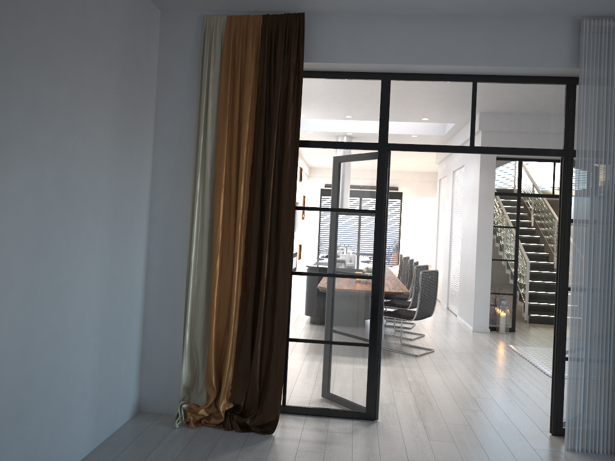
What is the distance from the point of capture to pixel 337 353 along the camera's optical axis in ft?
13.6

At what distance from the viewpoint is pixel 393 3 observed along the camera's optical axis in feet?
12.3

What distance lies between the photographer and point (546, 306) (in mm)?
9420

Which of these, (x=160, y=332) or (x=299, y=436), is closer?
(x=299, y=436)

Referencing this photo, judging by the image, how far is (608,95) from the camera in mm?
3760

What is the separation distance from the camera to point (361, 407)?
412 cm

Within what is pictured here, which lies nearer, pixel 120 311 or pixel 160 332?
pixel 120 311

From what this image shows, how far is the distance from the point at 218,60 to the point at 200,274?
5.29 ft

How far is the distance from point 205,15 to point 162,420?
304 centimetres

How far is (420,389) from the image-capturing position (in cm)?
497

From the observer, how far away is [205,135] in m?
4.02

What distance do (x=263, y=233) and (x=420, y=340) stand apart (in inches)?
162

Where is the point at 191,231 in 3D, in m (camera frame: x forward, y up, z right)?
(3.99, -0.11, -0.87)

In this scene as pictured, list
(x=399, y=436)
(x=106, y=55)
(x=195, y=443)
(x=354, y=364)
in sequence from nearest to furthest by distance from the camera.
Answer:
1. (x=106, y=55)
2. (x=195, y=443)
3. (x=399, y=436)
4. (x=354, y=364)

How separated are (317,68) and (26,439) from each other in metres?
3.09

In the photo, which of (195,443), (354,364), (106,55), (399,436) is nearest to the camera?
(106,55)

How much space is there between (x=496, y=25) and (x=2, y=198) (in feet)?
11.1

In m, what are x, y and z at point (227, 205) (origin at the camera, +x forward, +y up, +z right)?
(3.96, 0.08, -0.59)

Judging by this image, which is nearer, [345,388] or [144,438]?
[144,438]

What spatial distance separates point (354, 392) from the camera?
4128 millimetres

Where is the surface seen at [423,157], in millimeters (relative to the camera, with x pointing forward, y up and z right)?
(13313, 1476, 2891)

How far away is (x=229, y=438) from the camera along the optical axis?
143 inches

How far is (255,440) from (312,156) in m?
2.12
